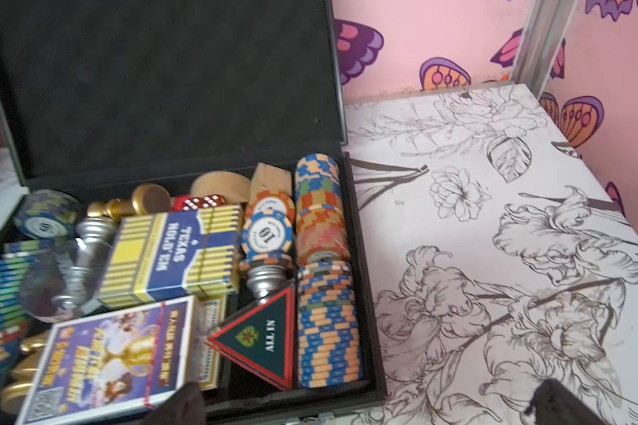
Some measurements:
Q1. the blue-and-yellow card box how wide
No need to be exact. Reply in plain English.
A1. The blue-and-yellow card box measures 3 inches across.

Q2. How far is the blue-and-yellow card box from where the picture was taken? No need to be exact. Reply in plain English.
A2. The depth at the blue-and-yellow card box is 10 inches.

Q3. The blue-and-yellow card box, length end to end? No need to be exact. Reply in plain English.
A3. The length of the blue-and-yellow card box is about 4 inches.

